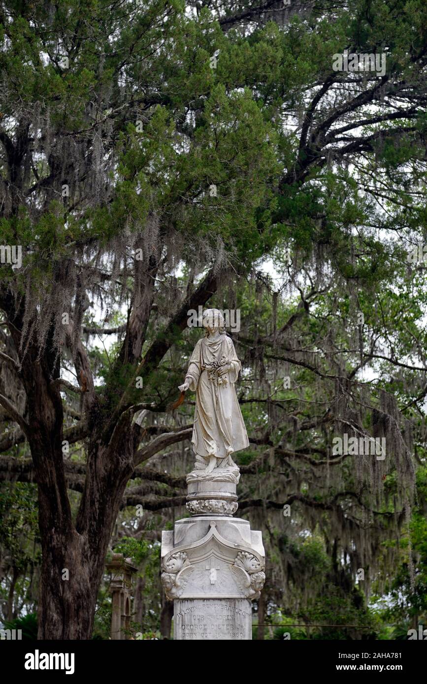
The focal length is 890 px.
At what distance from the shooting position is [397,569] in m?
20.7

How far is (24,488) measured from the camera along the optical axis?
19.3 meters

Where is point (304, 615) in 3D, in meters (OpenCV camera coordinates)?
(2.27, 6.87, 22.33)

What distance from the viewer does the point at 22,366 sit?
13148 mm

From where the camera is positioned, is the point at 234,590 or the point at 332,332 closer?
the point at 234,590

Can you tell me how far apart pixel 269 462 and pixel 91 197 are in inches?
237

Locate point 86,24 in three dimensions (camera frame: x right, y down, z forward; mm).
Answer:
(-1765, -4416, 12359)

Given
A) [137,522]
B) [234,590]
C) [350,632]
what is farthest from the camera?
[137,522]

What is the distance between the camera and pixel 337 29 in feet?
44.0

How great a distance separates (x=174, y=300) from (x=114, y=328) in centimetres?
469

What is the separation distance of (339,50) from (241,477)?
10.0 meters

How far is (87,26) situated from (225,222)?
3498mm

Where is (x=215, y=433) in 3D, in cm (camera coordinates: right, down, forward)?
(3, 95, 921)

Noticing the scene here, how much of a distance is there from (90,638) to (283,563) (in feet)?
32.9

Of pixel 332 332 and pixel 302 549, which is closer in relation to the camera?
pixel 332 332

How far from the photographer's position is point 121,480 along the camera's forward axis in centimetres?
1376

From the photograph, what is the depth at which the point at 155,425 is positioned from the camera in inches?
604

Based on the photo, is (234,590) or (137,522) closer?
(234,590)

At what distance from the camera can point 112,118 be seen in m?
12.9

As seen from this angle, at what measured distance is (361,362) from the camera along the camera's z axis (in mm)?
13828

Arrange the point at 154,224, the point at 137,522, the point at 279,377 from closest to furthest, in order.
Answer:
the point at 154,224 → the point at 279,377 → the point at 137,522

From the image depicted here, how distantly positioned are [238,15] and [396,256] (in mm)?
5020

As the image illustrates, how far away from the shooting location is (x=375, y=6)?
1328 centimetres
